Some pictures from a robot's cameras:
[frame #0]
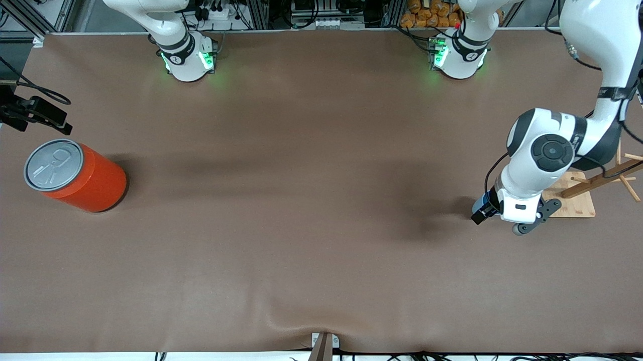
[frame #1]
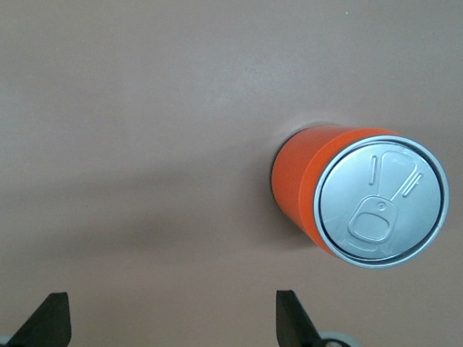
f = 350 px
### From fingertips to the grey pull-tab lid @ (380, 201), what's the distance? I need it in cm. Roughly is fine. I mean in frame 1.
About 35 centimetres straight-line.

